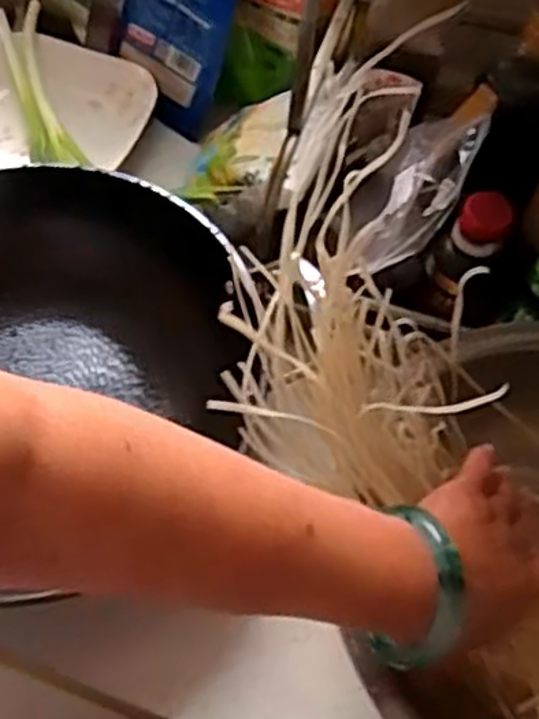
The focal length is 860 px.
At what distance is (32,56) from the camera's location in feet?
2.671

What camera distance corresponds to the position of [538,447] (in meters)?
0.601

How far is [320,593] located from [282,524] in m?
0.040

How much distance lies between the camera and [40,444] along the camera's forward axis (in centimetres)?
30.4

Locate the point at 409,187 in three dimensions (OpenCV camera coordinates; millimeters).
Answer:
(91, -112, 563)

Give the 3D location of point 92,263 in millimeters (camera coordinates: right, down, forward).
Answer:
(-144, -78, 687)

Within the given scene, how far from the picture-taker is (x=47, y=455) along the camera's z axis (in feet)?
1.002

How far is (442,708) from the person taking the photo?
1.594ft

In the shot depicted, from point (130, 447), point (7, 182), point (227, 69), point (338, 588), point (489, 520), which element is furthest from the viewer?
point (227, 69)

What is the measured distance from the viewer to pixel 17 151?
31.00 inches

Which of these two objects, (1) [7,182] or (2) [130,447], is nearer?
(2) [130,447]

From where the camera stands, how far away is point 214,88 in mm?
769

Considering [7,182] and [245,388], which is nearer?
[245,388]

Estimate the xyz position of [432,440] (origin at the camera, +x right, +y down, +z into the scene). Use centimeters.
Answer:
(9.7, 4.8, 53.5)

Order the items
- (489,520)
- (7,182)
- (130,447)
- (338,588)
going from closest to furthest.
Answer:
(130,447) < (338,588) < (489,520) < (7,182)

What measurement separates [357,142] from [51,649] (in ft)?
1.379

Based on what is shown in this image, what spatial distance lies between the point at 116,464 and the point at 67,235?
38.4 cm

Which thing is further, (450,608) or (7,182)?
(7,182)

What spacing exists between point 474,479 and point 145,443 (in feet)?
0.719

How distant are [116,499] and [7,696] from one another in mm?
1024

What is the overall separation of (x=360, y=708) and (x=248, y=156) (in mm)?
388

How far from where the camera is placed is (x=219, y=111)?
0.772 meters

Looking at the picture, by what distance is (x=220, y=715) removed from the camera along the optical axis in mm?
563
